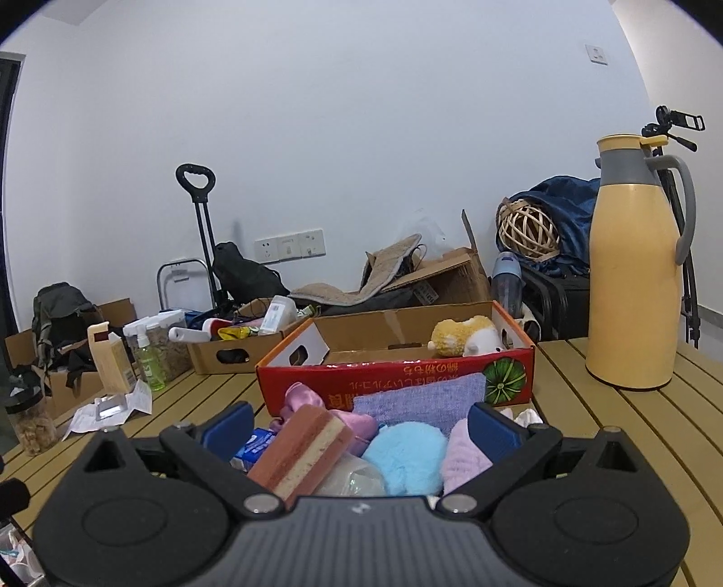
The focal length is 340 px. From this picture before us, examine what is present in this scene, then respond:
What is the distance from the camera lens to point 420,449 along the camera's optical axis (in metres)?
0.26

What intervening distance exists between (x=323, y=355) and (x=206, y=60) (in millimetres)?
1336

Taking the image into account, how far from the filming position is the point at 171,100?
39.81 inches

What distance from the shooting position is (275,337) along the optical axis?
0.55 metres

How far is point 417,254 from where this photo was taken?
85.6cm

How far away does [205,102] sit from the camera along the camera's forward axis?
1005 millimetres

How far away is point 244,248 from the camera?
3.806 feet

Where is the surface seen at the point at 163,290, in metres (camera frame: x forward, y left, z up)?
(1.255, 0.852, 0.154)

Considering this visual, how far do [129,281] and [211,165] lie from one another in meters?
0.67

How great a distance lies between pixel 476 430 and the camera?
0.13 metres

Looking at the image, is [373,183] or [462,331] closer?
[462,331]

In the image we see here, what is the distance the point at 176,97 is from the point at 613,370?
1.64 meters

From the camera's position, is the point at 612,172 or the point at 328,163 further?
the point at 328,163

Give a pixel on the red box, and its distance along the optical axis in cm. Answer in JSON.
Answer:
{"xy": [392, 377], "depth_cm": 36.3}

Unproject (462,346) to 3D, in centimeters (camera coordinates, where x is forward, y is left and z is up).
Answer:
(48.1, -14.7, -3.0)

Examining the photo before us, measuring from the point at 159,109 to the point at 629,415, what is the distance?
172.9 centimetres

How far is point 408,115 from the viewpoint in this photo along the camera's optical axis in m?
0.94

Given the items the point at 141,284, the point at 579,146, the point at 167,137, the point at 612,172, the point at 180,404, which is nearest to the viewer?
the point at 612,172
